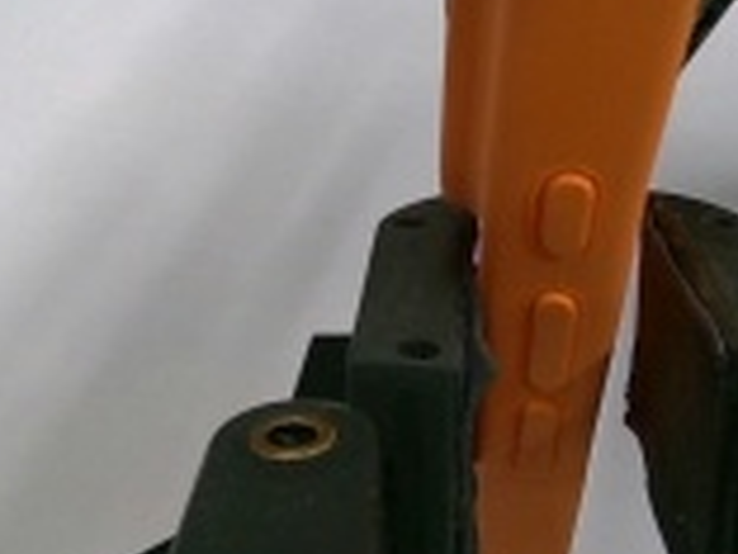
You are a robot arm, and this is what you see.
Report the point-to-point distance between the buttons at pixel (560, 305) and pixel (286, 338). Report lengths in mm. Number only.
Answer: 187
Please give distance of pixel (541, 333) from pixel (158, 395). Report lengths in mm. Number only.
Answer: 175
What's the range from the camera to the buttons at pixel (560, 305) (mm)? Number only.
Answer: 96
Which of the two, pixel (2, 134) or pixel (158, 395), is further from the camera?
Answer: pixel (2, 134)
closest to cam between pixel (191, 277) and pixel (541, 333)?
Answer: pixel (541, 333)
how far away is pixel (286, 338) from the camera in this shot
Report lengths in mm. Number only.
Answer: 278
